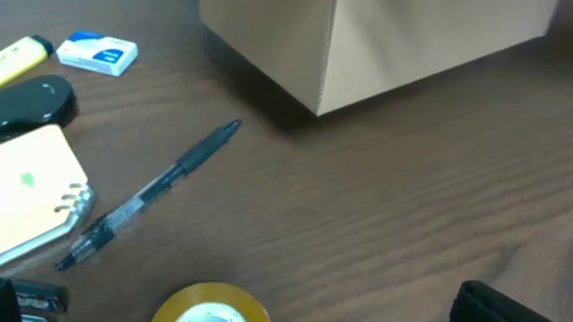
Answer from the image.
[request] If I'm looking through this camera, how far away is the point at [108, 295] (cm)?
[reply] around 23 centimeters
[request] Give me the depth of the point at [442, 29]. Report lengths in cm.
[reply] around 25 centimeters
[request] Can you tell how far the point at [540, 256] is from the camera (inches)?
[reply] around 11 inches
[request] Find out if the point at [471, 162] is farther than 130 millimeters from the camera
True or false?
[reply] true
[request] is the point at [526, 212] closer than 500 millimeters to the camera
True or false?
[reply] true
